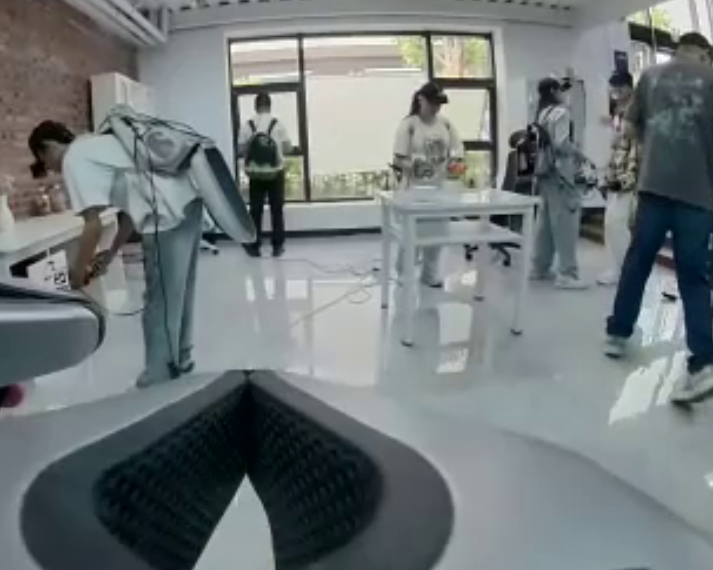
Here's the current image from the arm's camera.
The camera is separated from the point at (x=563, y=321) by 7.6ft.
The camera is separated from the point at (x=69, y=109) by 6.6ft.
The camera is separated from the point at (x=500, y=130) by 14.7ft.
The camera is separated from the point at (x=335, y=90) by 13.4ft.
